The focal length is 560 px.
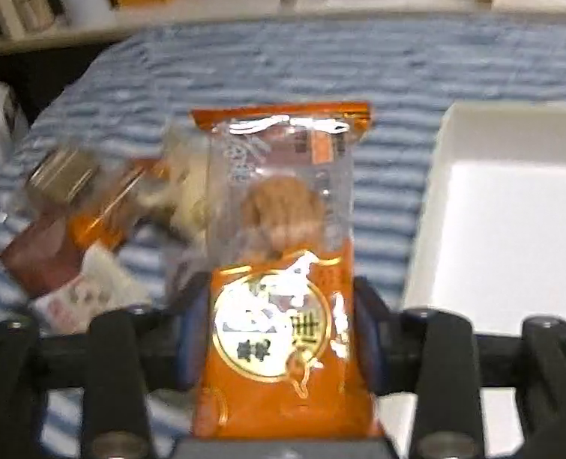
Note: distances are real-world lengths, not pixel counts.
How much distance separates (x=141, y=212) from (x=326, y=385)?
0.31 m

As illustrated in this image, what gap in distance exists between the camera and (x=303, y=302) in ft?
0.41

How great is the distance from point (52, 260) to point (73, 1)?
0.52 metres

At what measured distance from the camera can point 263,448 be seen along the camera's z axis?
0.205 feet

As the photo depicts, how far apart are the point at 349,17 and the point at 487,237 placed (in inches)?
12.98

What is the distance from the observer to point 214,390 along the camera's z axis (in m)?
0.12

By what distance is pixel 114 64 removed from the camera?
611 millimetres

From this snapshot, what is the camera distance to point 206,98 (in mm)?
506

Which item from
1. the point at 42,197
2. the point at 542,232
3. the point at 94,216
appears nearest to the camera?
the point at 542,232

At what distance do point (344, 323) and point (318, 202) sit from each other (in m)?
0.03

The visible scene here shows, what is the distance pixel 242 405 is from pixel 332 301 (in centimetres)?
3.1

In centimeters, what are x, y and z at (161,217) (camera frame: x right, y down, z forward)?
(-8.9, -0.8, 40.3)

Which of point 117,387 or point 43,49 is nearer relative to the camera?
point 117,387

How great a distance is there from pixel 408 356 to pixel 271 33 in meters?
0.53

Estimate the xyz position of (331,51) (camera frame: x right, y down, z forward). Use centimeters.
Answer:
(4.8, -17.3, 52.1)

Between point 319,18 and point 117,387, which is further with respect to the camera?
point 319,18

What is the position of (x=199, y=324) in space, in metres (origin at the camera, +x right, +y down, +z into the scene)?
(-0.017, 0.020, 0.113)

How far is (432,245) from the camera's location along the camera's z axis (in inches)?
12.84

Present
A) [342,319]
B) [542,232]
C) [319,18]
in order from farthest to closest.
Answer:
[319,18]
[542,232]
[342,319]

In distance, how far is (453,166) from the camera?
1.298 feet

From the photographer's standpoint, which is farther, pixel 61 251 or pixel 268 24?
pixel 268 24

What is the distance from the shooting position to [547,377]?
7.4 cm

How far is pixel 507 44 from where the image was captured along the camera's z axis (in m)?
0.47
